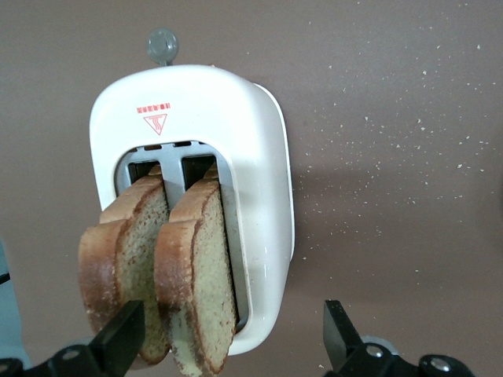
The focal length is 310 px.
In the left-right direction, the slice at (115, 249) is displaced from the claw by 0.06 m to the left.
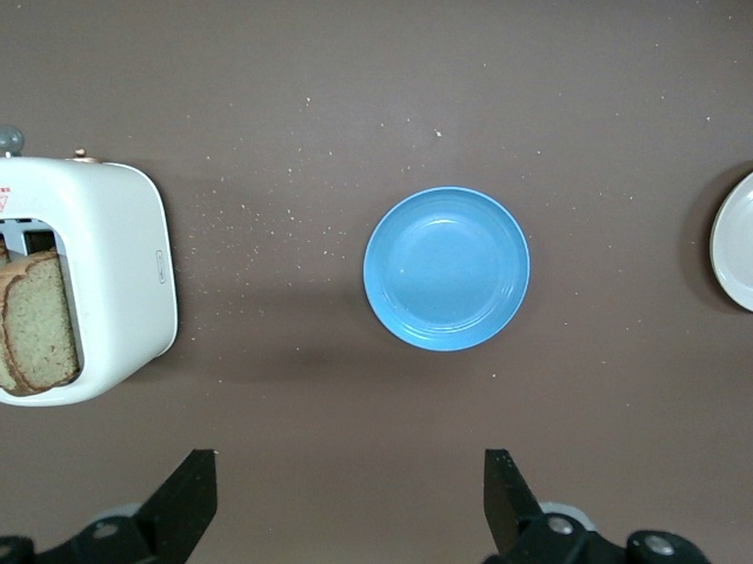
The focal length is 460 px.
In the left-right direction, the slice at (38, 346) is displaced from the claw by 0.26 m to the left.
